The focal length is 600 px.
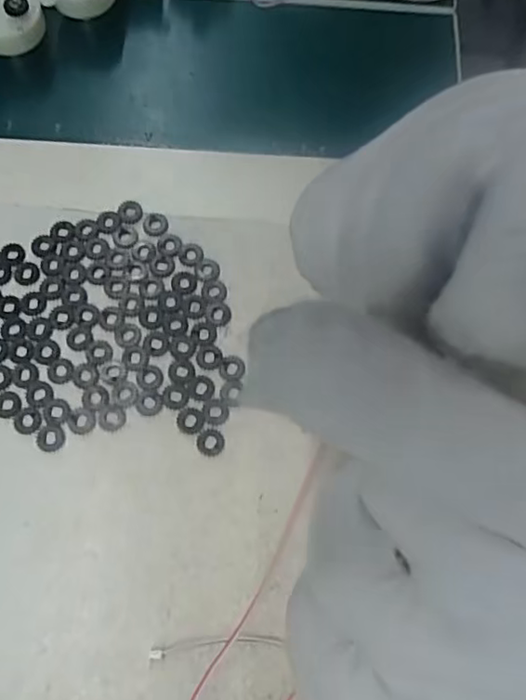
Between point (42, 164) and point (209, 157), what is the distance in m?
0.076

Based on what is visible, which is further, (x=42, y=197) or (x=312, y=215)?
(x=42, y=197)

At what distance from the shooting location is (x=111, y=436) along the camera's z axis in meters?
0.227

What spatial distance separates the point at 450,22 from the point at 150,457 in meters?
0.261

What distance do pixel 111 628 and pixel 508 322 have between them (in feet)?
0.564

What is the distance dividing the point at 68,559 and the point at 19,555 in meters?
0.018

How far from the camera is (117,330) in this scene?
24.0 centimetres

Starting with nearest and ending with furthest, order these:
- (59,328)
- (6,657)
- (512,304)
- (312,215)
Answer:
(512,304) → (312,215) → (6,657) → (59,328)

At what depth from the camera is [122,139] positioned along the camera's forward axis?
10.60 inches

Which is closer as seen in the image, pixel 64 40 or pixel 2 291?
pixel 2 291

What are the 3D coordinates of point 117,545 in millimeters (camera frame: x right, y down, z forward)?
(-54, 71, 216)

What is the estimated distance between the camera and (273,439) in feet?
0.754

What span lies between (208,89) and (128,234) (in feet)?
0.288

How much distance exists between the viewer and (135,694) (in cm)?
20.0

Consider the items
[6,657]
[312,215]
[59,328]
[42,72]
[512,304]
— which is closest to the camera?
[512,304]

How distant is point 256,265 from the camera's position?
0.253m

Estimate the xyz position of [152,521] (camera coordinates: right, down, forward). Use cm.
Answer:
(-4.2, 6.4, 22.0)

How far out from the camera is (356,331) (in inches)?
3.89

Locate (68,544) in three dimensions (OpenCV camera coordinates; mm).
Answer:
(-72, 71, 215)

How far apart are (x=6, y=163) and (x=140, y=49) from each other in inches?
3.53

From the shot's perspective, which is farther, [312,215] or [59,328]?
[59,328]

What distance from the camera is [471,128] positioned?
0.142 meters

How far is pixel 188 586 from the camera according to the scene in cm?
21.4
